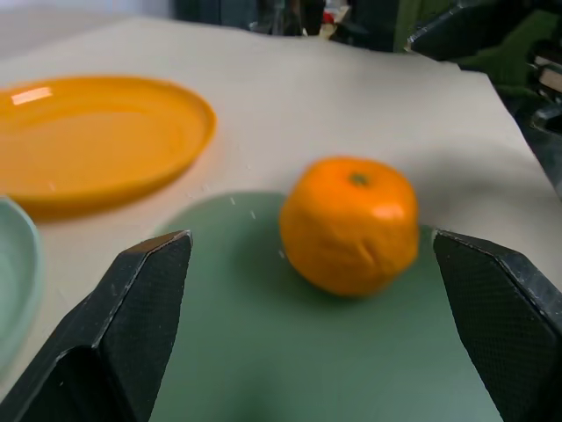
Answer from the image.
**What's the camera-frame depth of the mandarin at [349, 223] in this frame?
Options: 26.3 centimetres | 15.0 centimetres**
15.0 centimetres

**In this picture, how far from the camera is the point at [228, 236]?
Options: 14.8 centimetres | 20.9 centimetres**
20.9 centimetres

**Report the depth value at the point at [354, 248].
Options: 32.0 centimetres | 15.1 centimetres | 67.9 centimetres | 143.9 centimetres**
15.1 centimetres

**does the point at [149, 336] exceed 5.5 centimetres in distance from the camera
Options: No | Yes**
Yes

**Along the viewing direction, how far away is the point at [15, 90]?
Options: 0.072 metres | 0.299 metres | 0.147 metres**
0.299 metres

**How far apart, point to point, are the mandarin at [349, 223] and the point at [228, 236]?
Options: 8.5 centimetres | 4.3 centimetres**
8.5 centimetres

